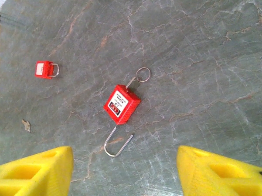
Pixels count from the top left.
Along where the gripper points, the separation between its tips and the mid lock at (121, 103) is 5.4 inches.
